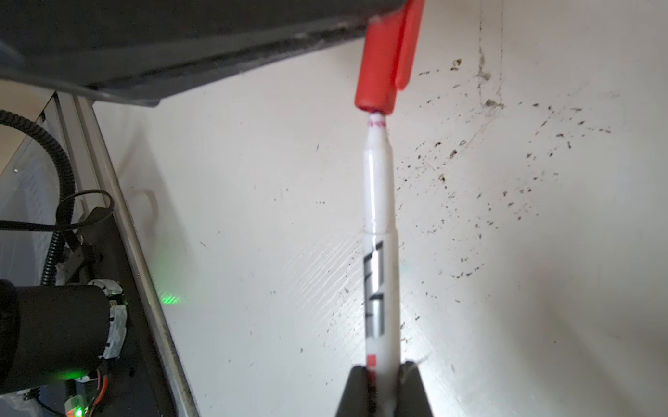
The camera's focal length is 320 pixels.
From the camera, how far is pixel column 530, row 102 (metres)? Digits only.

0.148

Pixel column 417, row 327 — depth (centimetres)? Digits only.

16.0

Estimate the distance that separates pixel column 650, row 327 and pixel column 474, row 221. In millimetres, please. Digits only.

77

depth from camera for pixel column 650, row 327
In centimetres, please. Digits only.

11.2

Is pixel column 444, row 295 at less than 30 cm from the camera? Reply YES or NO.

YES.

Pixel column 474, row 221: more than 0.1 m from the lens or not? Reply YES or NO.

YES.

